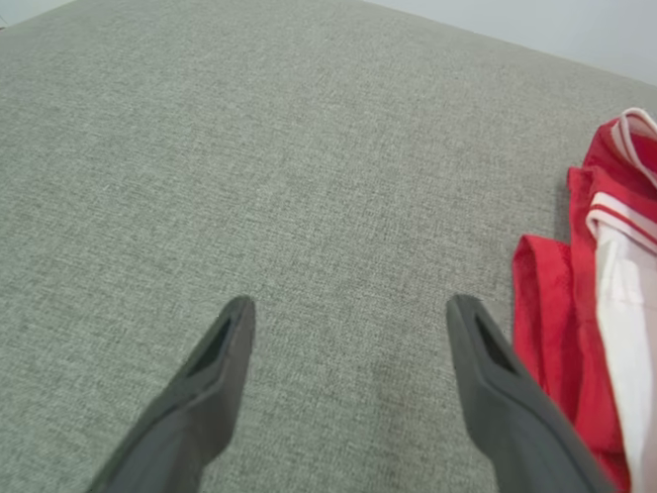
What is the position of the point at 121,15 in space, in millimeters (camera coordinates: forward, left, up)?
(318, 131, 145)

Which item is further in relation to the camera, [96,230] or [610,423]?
[96,230]

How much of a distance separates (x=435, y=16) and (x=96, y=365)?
560 mm

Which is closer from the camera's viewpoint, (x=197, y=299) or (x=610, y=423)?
(x=610, y=423)

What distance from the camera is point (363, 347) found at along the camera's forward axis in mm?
151

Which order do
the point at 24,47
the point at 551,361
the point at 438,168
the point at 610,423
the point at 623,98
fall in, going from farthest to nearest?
the point at 623,98 → the point at 24,47 → the point at 438,168 → the point at 551,361 → the point at 610,423

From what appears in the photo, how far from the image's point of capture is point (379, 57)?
0.984 ft

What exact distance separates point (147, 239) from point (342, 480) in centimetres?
10.6

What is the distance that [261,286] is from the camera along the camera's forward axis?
0.163 m

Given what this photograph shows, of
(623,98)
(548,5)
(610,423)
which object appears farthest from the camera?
(548,5)

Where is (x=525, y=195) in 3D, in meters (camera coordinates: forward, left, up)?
(0.211, -0.086, 0.022)

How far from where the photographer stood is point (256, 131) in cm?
22.2

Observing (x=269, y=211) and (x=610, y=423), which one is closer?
(x=610, y=423)

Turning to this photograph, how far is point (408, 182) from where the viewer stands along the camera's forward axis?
20.7 centimetres

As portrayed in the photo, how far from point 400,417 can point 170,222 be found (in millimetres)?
107

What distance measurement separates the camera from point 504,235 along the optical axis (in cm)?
19.2

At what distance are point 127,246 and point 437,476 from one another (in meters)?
0.126

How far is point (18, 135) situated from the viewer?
20.7cm

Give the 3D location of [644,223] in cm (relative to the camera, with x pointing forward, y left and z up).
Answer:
(17.3, -11.6, 0.9)

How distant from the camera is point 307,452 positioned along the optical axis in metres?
0.130

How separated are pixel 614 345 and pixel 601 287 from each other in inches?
0.93

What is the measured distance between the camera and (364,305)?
162mm

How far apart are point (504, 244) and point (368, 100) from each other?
0.360 feet
